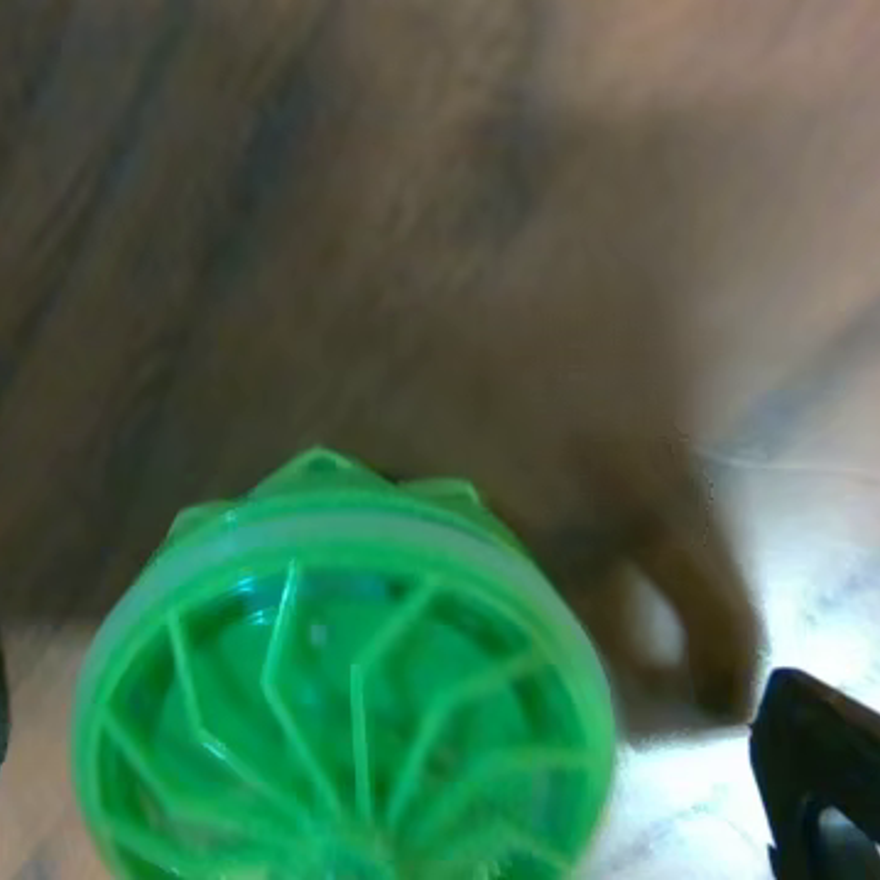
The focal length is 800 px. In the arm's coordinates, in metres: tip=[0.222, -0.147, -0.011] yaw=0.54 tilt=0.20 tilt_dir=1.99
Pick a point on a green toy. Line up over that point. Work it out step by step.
Green toy: pixel (344, 724)
Going straight down, the gripper lands at: (365, 727)
Error right in the picture ≈ -0.003 m
Error up in the picture ≈ 0.013 m
Picture right, in the arm's axes = (cos(yaw), sin(yaw)) = (cos(0.54), sin(0.54)) = (0.858, 0.514)
Picture up, in the arm's axes = (-sin(yaw), cos(yaw)) = (-0.514, 0.858)
Move = error right · picture right + error up · picture up = -0.003 · (0.858, 0.514) + 0.013 · (-0.514, 0.858) = (-0.009, 0.010) m
Goal = tip + move = (0.222, -0.147) + (-0.009, 0.010) = (0.213, -0.137) m
Length of the move = √((-0.009)² + 0.010²) = 0.013 m
Lined up already (within 0.02 m)? 0.013 < 0.02, so yes
